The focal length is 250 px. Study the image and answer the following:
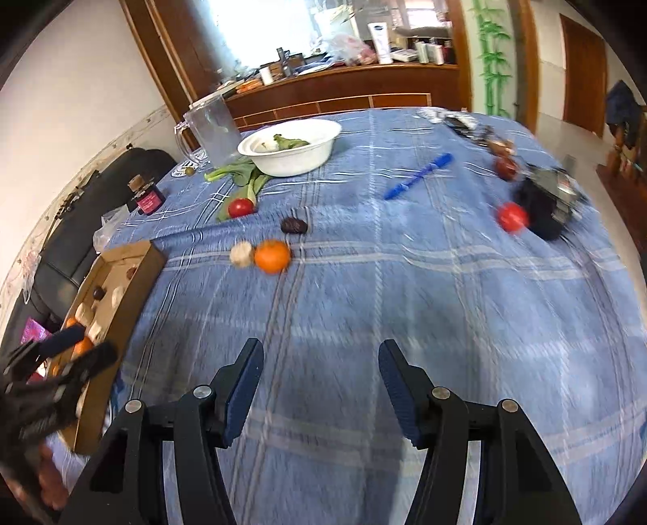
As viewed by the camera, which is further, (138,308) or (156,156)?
(156,156)

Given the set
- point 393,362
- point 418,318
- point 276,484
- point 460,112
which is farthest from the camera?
point 460,112

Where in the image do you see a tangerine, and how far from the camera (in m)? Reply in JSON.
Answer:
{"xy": [272, 255], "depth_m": 0.218}

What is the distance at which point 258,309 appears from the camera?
21.2 centimetres

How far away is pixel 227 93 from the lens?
32.74 inches

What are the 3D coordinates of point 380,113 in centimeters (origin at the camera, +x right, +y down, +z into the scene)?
(12.4, -33.7, 41.5)

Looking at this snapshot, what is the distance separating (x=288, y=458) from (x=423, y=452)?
0.283 feet

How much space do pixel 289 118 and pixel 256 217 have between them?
796mm

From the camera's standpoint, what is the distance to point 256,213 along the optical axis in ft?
0.981

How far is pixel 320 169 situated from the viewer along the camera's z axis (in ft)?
1.075

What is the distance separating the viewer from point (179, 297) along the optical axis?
248 mm

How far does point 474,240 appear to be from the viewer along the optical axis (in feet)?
0.626

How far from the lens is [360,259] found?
0.215 metres

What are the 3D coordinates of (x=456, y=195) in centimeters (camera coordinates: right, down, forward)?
(15.1, -9.2, 23.3)

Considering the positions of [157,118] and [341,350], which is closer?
[341,350]

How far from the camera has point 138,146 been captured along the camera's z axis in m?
1.079

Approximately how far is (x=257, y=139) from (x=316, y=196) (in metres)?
0.164

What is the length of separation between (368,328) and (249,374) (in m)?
0.106
